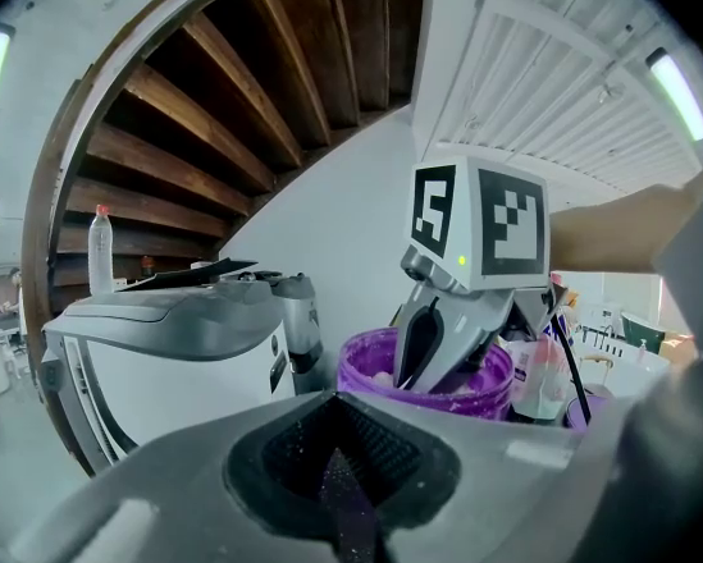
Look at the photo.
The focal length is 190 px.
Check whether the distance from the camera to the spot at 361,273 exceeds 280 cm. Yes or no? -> no
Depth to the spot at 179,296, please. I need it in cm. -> Depth: 25.7 cm.
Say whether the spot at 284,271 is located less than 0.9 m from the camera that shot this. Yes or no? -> no
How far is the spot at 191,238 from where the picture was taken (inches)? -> Around 48.3 in.
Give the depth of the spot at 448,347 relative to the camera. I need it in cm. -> It's roughly 12.1 cm from the lens.
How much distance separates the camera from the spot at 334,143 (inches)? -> Looks like 51.0 in.
